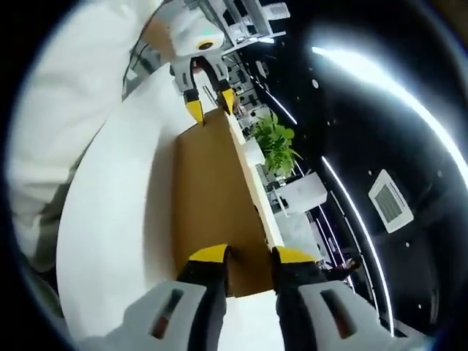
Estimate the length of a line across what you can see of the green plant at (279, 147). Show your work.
Actual size: about 36.2 cm
Opposite edges: (266, 116), (290, 174)
Size in pixels = sqrt((290 - 266)^2 + (174 - 116)^2) = 63 px
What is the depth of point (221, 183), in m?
0.170
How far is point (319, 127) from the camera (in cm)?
358.1
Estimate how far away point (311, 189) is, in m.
5.316
